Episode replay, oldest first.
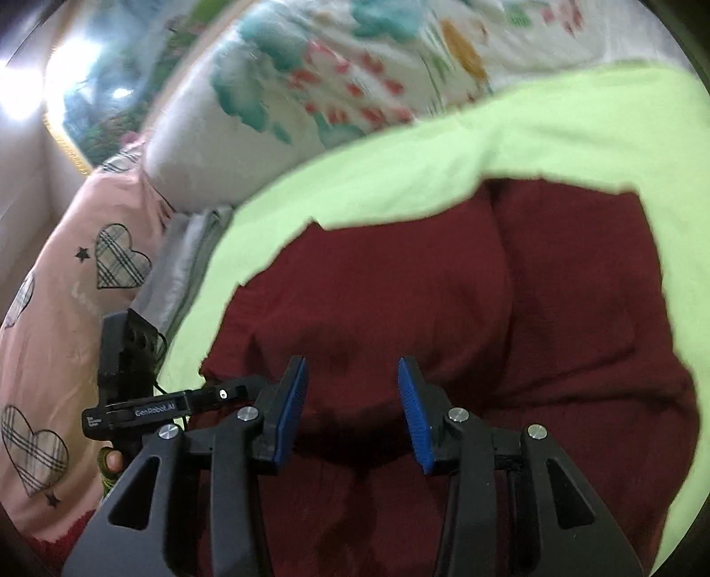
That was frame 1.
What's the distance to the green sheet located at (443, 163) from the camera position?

around 30.7 cm

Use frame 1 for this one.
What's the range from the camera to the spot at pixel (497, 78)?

around 29.4 cm

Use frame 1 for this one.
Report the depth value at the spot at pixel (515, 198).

around 20.0 cm

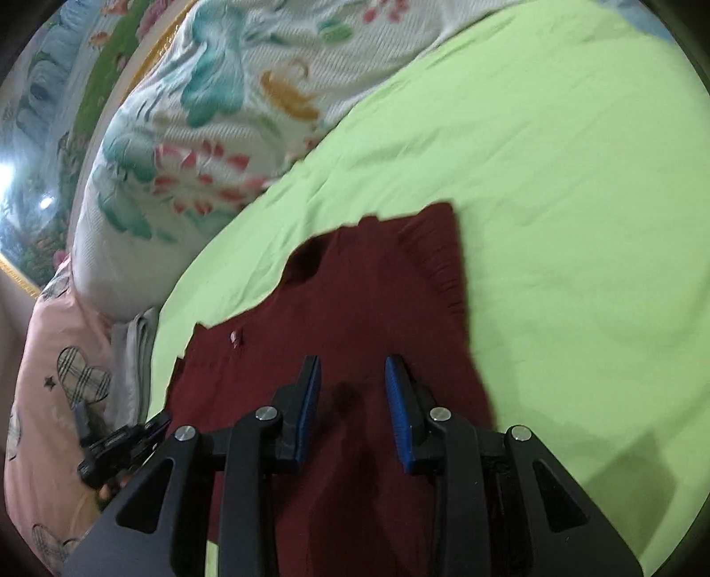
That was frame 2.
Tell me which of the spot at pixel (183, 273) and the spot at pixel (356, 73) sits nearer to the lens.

the spot at pixel (356, 73)

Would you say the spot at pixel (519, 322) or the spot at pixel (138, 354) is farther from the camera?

the spot at pixel (138, 354)

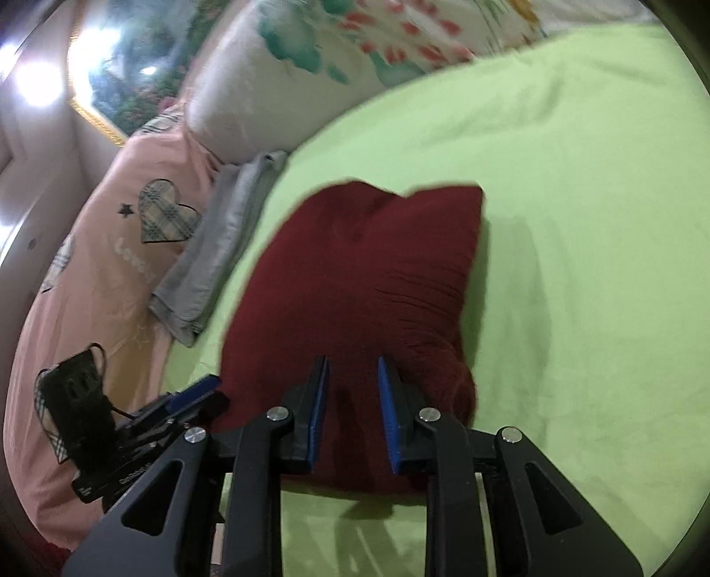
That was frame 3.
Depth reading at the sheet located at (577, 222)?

around 13.5 cm

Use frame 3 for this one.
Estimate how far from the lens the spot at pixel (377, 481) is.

around 10.5 cm

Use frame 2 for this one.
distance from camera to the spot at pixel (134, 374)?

around 50.0 cm

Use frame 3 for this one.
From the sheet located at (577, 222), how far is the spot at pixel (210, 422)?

around 30.5 cm

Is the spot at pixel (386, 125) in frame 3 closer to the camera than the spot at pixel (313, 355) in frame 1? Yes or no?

no

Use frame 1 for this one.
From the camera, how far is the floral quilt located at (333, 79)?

around 36.3 cm

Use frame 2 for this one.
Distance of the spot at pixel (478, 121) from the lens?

around 18.2 cm

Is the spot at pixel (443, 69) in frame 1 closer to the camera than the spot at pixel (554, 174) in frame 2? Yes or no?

no

